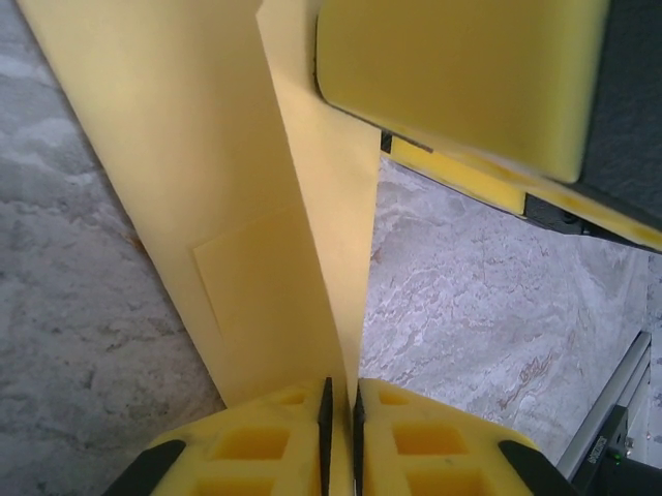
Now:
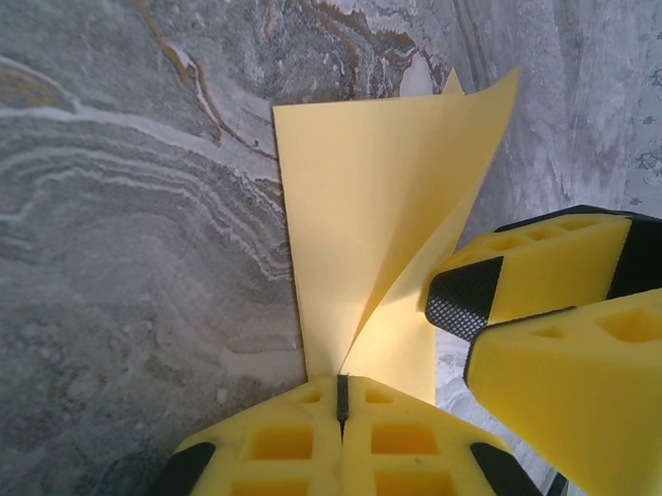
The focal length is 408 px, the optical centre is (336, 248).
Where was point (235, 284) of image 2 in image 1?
moved
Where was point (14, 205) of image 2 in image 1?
out of view
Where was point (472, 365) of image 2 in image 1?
moved
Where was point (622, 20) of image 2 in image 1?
out of view
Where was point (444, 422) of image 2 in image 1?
on the gripper
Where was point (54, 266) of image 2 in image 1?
out of view
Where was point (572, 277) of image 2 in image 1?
out of view
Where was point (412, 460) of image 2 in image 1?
on the gripper
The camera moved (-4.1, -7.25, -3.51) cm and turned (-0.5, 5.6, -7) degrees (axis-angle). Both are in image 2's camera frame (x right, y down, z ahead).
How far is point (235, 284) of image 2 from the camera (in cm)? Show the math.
Same point in image 1: it moved, so can't triangulate
Depth by eye ≈ 7.2 cm
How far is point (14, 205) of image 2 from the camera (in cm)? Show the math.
Same point in image 1: out of view, so can't triangulate
Depth by eye ≈ 4.7 cm
